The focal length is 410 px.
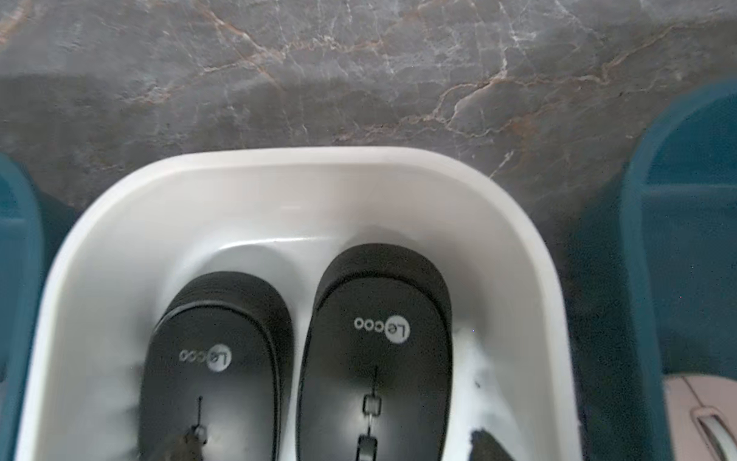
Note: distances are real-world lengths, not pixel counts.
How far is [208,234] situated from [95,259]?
45 millimetres

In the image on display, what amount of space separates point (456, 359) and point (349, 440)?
0.055 metres

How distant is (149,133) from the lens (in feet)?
0.680

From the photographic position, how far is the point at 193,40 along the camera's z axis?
21.8cm

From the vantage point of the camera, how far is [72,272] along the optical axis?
128 mm

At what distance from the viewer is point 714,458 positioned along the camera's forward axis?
0.145m

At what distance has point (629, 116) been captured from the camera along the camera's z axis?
20.4 centimetres

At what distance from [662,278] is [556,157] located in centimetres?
6.4

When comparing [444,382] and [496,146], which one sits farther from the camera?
[496,146]

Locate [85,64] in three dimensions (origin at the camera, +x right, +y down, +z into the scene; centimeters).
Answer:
(-16.1, -8.7, 21.6)

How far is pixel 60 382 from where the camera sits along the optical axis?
126mm

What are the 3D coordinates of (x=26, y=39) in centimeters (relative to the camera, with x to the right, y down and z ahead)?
(-20.1, -10.5, 22.1)

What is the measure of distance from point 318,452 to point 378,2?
206 millimetres

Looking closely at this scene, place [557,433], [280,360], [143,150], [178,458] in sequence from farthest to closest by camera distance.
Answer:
[143,150], [280,360], [557,433], [178,458]

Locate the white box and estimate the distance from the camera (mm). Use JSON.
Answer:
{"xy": [280, 160], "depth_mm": 136}

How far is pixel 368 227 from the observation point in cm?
17.4

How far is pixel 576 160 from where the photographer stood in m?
0.200
